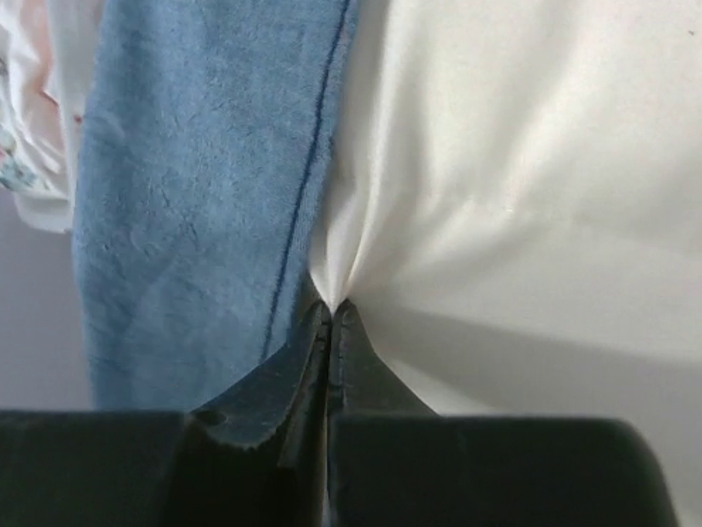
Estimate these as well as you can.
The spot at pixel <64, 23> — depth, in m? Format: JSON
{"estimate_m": 0.463}
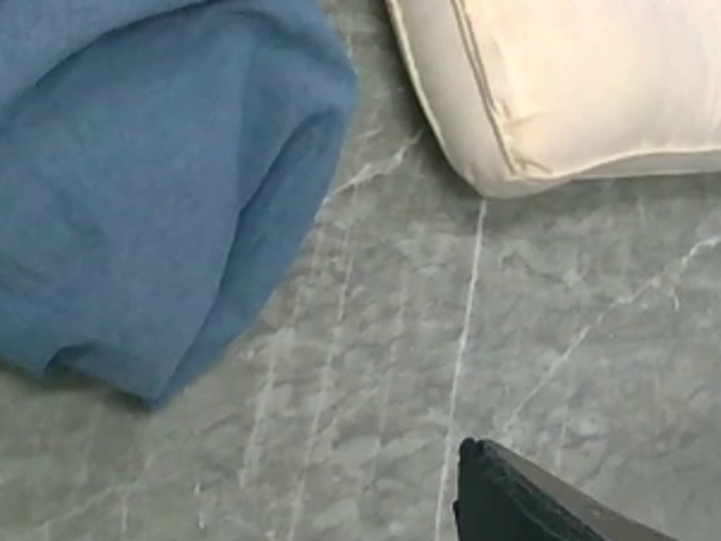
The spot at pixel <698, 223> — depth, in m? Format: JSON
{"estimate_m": 0.642}
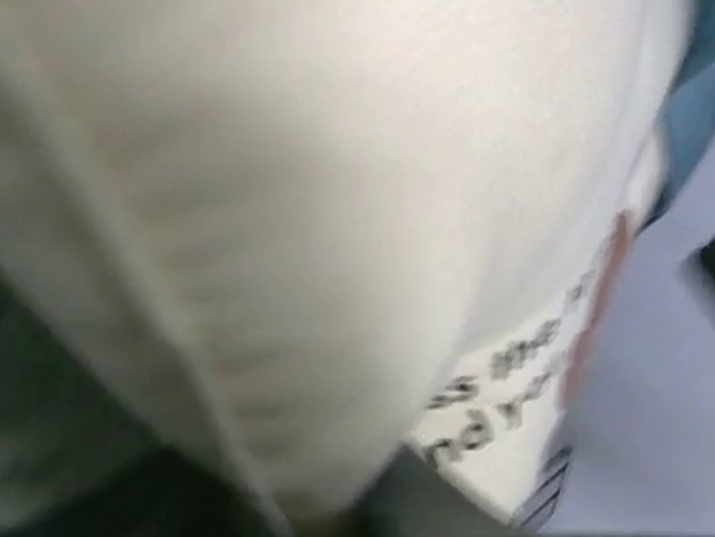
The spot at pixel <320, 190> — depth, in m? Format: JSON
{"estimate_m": 0.102}
